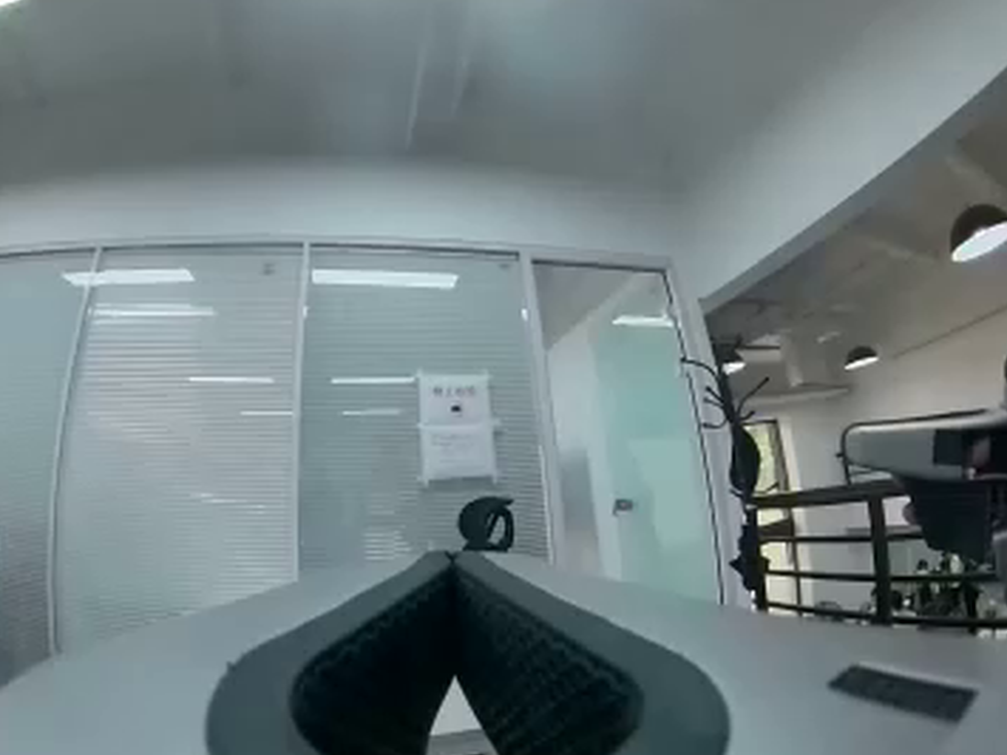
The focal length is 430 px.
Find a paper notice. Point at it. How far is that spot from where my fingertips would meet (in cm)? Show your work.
Where the fingertips would meet: pixel (487, 539), depth ≈ 11.0 cm
Paper notice: pixel (463, 438), depth ≈ 183.2 cm
Forward = object depth − fingertip depth = 183.2 − 11.0 = 172.2 cm
Right of the fingertips ≈ 1.8 cm
Down from the fingertips ≈ 36.3 cm
Distance = √(forward² + right² + down²) = √(172.2² + 1.8² + 36.3²) = 176.0 cm
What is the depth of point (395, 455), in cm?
176.0
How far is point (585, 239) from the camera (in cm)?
235.4
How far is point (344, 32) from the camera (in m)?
2.191
